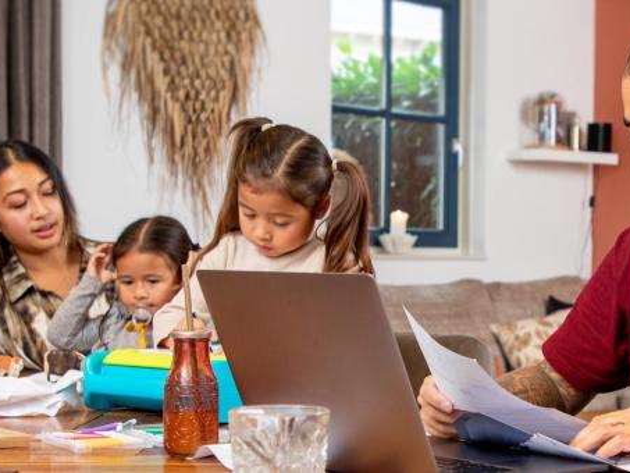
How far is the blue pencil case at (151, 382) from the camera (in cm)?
188.2
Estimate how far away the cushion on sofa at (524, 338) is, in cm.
489.1
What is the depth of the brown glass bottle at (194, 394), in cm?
145.2
